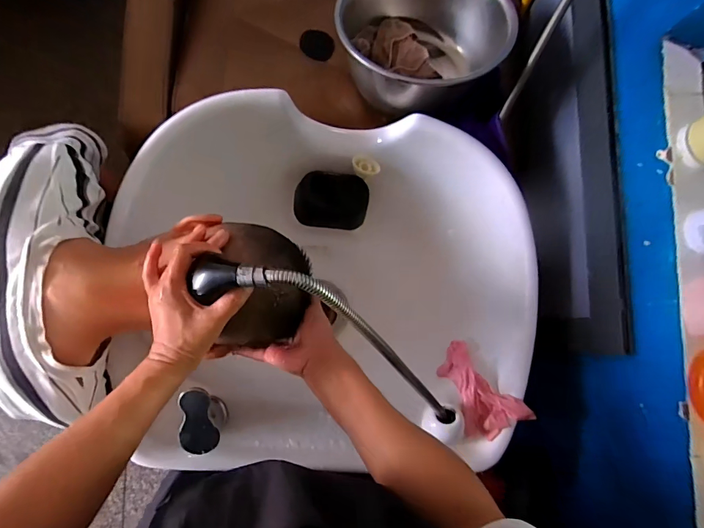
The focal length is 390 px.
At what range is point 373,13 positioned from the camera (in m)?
0.67

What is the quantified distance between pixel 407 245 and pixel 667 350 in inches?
15.12

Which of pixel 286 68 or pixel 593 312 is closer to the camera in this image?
pixel 593 312

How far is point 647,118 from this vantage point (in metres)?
0.55

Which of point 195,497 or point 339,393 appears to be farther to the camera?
point 339,393

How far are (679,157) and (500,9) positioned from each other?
1.069 ft

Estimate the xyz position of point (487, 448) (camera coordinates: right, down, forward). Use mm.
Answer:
(192, 267, 559)

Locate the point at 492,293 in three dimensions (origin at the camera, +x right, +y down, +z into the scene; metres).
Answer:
(0.220, 0.049, 0.637)

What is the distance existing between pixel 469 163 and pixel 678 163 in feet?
0.81

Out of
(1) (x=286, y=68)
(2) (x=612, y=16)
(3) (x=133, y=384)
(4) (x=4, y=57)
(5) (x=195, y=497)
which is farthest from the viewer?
(4) (x=4, y=57)

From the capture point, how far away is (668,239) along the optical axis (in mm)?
514

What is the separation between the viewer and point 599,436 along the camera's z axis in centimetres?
57.1

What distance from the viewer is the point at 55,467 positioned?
26.3 centimetres

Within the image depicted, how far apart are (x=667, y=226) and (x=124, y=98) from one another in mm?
775

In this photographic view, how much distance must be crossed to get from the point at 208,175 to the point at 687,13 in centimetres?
63.3

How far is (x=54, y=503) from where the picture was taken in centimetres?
25.6

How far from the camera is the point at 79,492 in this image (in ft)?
0.89

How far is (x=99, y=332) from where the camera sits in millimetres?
398

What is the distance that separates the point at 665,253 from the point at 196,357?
0.56 metres

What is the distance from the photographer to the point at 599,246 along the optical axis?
0.58m

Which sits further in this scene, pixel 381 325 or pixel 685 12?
pixel 381 325

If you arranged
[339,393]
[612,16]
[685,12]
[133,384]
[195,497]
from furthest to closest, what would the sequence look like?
[612,16]
[685,12]
[339,393]
[133,384]
[195,497]

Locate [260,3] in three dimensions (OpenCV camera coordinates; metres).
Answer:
(-0.169, -0.467, 0.733)
